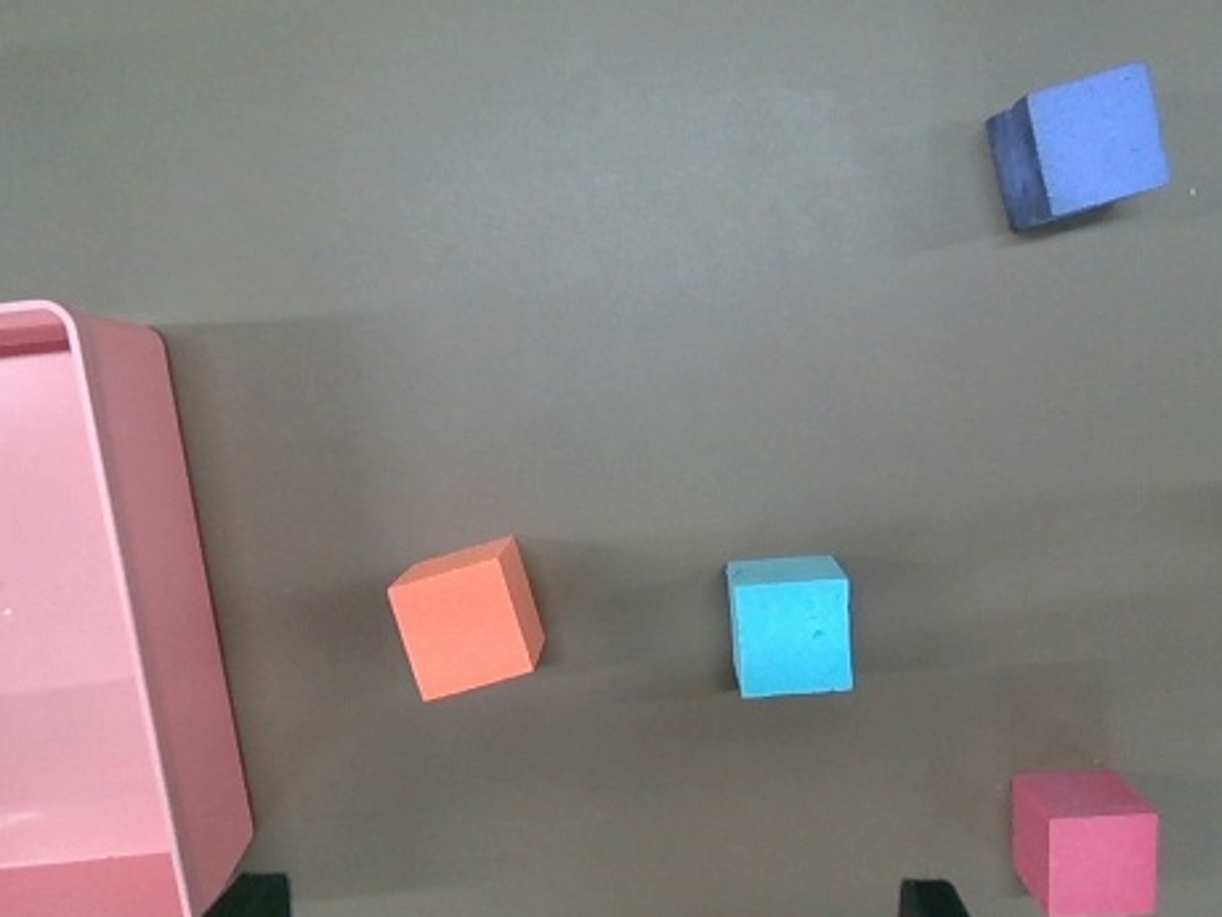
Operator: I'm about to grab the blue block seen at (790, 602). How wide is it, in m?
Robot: 0.057 metres, roughly.
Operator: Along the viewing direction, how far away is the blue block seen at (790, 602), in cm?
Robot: Depth: 51.8 centimetres.
